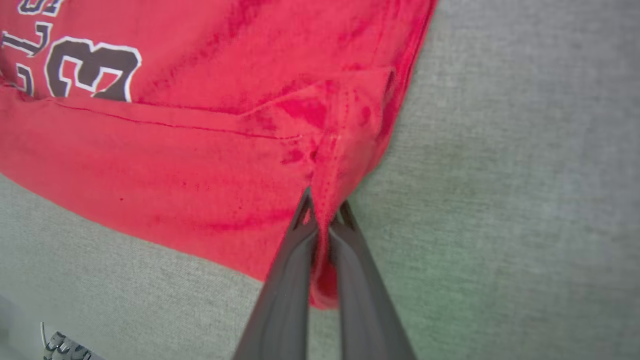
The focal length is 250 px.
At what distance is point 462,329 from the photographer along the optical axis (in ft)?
0.33

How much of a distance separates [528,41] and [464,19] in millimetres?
26

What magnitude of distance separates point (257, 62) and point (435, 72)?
0.08 m

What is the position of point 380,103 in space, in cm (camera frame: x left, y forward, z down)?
(-2.4, 9.8, -3.1)

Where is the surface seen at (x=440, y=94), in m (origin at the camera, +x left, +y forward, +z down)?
(-0.049, 0.099, -0.035)

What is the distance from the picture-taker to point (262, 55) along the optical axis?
0.12m

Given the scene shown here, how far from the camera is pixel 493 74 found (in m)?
0.10

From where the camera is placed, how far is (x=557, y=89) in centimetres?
9.1

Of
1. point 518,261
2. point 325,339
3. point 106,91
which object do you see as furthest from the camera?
point 106,91

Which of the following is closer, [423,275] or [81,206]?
[423,275]

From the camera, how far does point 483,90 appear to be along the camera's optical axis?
96 mm

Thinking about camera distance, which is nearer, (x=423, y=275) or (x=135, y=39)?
(x=423, y=275)

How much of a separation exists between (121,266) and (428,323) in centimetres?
17.0

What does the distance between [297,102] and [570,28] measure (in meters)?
0.11

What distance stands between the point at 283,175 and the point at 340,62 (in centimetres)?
5.6

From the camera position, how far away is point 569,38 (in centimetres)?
9.0

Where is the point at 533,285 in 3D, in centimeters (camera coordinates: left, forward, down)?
(-8.4, 9.4, 4.1)

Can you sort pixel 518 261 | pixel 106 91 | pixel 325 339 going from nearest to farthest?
pixel 518 261
pixel 325 339
pixel 106 91

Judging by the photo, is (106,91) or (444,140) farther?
(106,91)

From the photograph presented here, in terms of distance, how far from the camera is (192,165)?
4.83 inches

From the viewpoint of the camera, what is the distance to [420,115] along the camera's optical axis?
101 mm

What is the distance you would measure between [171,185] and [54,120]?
9.7 cm

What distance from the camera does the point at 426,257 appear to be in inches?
4.02
